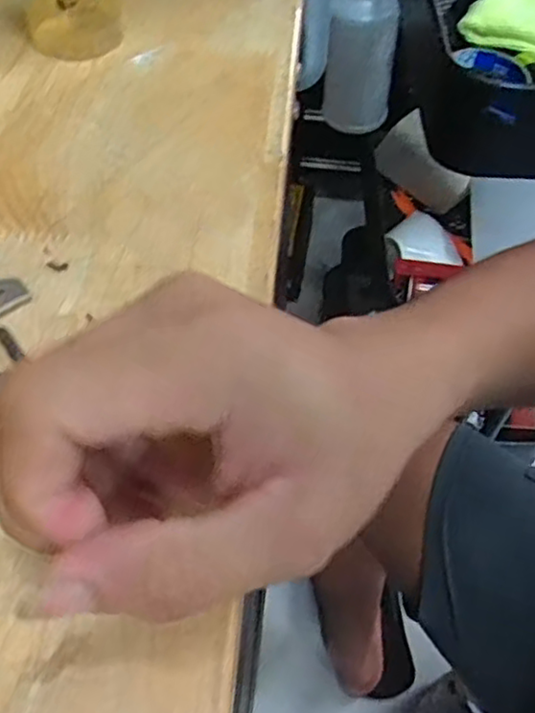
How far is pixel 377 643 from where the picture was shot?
3.166ft

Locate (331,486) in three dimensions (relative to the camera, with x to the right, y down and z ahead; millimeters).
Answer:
(16, 33, 173)

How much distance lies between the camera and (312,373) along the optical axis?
0.168 m

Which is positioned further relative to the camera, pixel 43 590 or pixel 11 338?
pixel 11 338

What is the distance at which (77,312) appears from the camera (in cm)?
27.7

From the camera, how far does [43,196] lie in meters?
0.313

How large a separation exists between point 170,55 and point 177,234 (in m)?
0.140

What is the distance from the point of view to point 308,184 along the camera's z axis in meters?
1.404

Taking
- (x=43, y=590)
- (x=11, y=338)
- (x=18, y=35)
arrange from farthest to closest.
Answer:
1. (x=18, y=35)
2. (x=11, y=338)
3. (x=43, y=590)

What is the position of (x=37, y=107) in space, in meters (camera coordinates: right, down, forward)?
(-0.117, -0.127, 0.348)

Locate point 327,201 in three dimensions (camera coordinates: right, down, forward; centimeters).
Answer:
(12.7, -32.7, 141.3)

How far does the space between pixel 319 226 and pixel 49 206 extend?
3.864ft

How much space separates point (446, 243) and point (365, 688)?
62.0cm

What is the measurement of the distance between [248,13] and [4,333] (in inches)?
9.59

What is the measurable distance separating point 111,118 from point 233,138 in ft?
0.204

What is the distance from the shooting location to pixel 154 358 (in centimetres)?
15.1

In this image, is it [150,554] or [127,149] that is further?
[127,149]

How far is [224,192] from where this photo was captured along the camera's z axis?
31.7 cm

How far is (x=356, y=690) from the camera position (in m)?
0.949

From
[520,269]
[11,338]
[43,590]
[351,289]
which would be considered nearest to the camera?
[43,590]

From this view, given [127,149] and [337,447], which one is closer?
[337,447]

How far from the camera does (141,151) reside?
0.332 meters

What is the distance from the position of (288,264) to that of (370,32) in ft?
1.877
